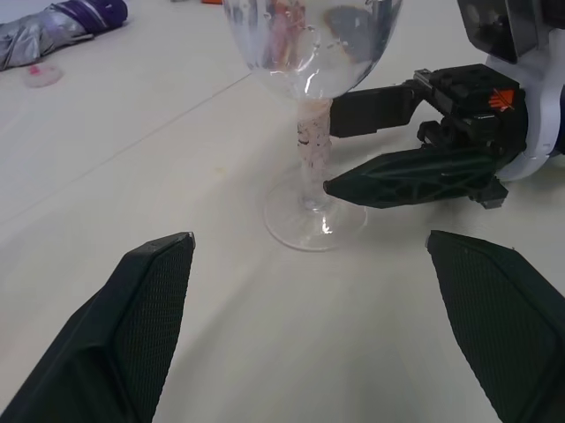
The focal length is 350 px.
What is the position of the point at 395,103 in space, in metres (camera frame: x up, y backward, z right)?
(0.069, -0.219, 0.070)

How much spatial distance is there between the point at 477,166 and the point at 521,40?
0.179ft

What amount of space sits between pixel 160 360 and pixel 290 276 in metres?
0.12

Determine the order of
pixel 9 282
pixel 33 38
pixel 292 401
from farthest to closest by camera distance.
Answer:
pixel 33 38 → pixel 9 282 → pixel 292 401

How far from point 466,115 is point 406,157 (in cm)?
3.9

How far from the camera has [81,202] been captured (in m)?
0.25

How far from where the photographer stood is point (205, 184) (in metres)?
0.25

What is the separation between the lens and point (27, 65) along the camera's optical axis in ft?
1.43

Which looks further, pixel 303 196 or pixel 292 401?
pixel 303 196

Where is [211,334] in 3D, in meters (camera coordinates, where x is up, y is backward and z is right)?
(-0.060, -0.170, -0.035)

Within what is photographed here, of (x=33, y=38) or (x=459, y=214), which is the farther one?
(x=33, y=38)

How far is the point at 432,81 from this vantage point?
7.42 inches

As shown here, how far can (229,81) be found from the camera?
0.36 m

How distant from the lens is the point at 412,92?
213 millimetres

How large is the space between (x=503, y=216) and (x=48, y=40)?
0.55 m

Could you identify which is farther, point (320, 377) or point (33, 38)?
point (33, 38)

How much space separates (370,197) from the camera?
0.16 metres

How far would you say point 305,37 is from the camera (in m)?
0.13

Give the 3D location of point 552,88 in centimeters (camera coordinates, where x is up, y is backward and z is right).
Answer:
(5.6, -15.6, 12.1)

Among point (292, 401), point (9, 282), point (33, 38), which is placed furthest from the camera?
point (33, 38)

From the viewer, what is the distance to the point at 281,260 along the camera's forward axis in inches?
7.83

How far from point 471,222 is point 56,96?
0.41 m

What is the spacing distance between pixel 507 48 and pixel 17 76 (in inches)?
19.93
